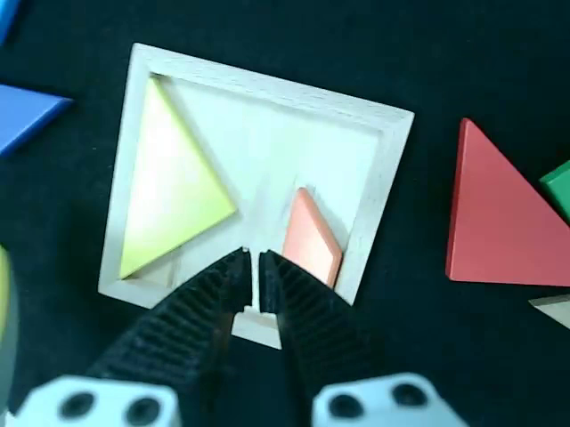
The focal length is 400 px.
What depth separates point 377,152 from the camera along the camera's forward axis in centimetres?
17.2

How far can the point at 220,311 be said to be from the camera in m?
0.102

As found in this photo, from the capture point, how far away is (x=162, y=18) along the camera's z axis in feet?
0.570

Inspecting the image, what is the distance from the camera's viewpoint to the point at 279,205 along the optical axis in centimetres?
18.5

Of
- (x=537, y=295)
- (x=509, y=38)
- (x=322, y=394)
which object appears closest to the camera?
(x=322, y=394)

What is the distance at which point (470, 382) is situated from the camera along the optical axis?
191 mm

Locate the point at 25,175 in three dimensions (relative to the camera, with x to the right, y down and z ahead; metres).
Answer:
(-0.126, -0.015, 0.201)

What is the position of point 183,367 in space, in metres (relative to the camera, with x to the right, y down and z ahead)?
(-0.020, 0.033, 0.084)

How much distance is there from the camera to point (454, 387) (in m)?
0.193

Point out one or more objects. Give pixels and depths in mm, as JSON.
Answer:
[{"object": "red triangle", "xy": [500, 209], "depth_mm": 167}]

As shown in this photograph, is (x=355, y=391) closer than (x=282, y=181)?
Yes

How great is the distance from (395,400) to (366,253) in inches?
4.28

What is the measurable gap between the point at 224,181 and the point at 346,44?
0.256 feet

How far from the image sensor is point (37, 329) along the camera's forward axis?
222 mm

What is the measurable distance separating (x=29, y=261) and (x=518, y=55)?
0.246 meters

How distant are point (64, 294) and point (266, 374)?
0.114 meters

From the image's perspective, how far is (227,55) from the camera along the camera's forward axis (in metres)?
0.173

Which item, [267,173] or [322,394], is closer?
[322,394]
